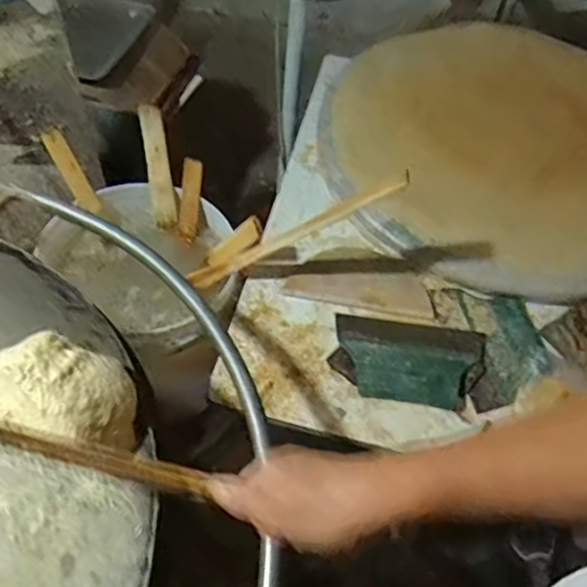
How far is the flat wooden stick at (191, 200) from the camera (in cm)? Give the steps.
Opposite edges: (195, 159), (187, 241)
Actual size ≈ 12.8 cm
Apparent size = √((195 − 187)² + (241 − 159)²) = 82 px
Focal length ≈ 610 px
Distance from the camera = focal length × actual size / apparent size = 610 × 12.8 / 82 = 95.2 cm
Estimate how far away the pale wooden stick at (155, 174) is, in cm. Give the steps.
Opposite edges: (148, 104), (168, 228)
Actual size ≈ 19.4 cm
Apparent size = √((168 − 148)² + (228 − 104)²) = 126 px
Distance from the camera = focal length × actual size / apparent size = 610 × 19.4 / 126 = 93.9 cm
